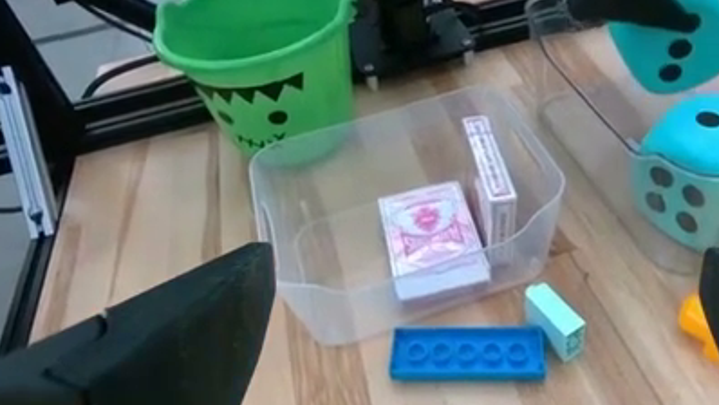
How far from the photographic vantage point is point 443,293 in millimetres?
400

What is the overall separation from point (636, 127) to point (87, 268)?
19.18 inches

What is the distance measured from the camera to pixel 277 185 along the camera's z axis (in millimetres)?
475

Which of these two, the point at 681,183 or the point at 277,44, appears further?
the point at 277,44

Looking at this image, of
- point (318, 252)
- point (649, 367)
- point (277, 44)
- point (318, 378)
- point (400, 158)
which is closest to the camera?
point (649, 367)

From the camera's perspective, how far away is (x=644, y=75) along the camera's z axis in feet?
1.428

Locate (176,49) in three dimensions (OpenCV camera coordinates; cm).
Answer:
(-14.9, -12.7, 50.0)

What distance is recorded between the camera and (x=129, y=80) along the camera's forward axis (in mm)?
710

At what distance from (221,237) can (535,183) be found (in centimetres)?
26.3

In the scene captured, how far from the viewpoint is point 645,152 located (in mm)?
384

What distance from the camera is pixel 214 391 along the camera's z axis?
0.090m

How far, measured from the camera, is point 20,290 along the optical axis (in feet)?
1.674

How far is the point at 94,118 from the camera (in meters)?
0.644

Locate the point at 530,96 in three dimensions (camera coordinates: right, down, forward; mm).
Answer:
(171, -105, 564)

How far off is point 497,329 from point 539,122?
0.237 metres

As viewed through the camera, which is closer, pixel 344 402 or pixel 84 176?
pixel 344 402

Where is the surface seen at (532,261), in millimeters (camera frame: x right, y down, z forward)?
(121, 41, 402)

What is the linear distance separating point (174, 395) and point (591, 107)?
0.516m

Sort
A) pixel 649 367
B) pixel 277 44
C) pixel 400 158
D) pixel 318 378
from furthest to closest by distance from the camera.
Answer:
1. pixel 277 44
2. pixel 400 158
3. pixel 318 378
4. pixel 649 367

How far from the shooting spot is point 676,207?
0.372 meters

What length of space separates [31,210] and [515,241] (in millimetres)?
424

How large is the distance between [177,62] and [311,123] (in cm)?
11.4

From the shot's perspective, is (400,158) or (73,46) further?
(73,46)
